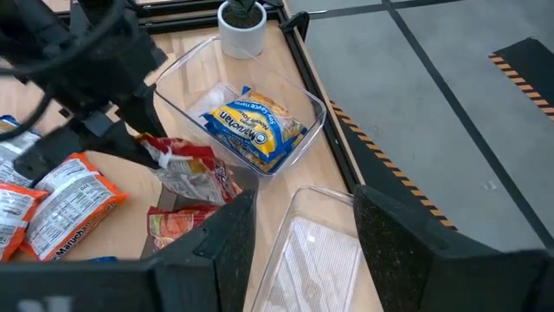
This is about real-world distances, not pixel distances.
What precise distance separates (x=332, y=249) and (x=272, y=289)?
113 mm

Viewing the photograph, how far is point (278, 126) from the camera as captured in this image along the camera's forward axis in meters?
0.433

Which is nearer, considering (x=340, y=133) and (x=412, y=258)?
(x=412, y=258)

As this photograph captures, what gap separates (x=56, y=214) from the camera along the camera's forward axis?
39.2cm

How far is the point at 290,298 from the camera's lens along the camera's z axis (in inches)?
16.38

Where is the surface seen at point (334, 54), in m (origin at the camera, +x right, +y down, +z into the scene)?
(0.344, -0.605, 1.708)

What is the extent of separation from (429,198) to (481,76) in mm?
969

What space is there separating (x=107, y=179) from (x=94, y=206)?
0.160ft

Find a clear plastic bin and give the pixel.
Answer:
[238, 117]

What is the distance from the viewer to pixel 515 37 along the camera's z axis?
1.965m

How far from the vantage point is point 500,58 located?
186.7cm

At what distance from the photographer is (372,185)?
139.3cm

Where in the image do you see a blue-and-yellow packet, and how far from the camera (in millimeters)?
(253,126), 427 millimeters

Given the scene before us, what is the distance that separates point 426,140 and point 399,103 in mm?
258

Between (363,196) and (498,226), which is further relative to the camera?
(498,226)

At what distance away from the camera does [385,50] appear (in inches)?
69.65

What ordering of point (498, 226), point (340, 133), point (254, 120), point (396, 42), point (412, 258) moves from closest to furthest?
point (412, 258) → point (254, 120) → point (340, 133) → point (498, 226) → point (396, 42)

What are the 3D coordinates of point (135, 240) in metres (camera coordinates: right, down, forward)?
(-0.216, 0.131, 0.424)

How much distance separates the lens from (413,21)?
1913 mm
